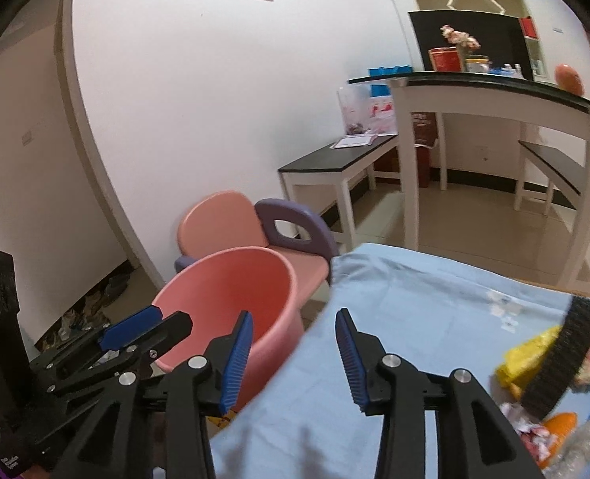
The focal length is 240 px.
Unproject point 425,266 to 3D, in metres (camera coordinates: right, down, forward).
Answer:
(0.161, 0.031, 0.269)

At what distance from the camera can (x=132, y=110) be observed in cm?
53.6

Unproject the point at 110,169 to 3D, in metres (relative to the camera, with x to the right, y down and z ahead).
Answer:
(-0.524, -0.211, 0.532)

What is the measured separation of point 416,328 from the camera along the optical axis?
21.9 cm

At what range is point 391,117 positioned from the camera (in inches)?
51.60

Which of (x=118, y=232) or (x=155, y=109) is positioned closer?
(x=155, y=109)

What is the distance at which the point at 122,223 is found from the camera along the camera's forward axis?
0.701 m

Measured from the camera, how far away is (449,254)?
0.981m

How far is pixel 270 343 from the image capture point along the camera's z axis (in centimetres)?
22.1

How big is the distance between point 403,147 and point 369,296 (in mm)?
533

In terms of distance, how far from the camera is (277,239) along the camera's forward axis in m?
0.868

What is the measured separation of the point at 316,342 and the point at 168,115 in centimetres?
77.2

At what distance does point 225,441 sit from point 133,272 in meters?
1.881

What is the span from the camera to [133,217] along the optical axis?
616 mm

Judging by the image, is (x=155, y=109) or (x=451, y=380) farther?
(x=155, y=109)

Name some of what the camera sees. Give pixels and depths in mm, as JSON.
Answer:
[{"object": "blue cloth", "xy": [417, 303], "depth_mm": 243}]

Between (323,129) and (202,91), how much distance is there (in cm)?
73.9

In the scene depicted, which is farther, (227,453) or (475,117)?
(475,117)
